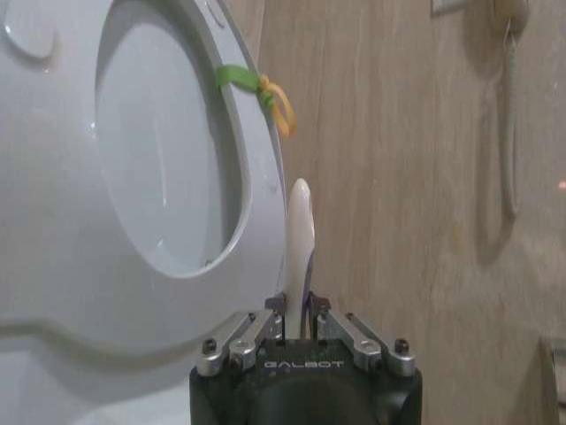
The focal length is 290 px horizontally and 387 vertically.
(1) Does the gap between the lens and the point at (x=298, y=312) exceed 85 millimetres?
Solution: yes
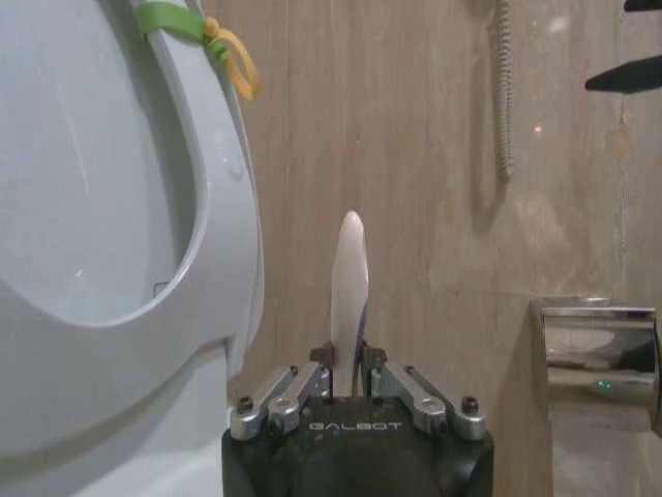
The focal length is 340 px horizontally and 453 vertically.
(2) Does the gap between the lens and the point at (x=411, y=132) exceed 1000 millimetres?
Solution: no
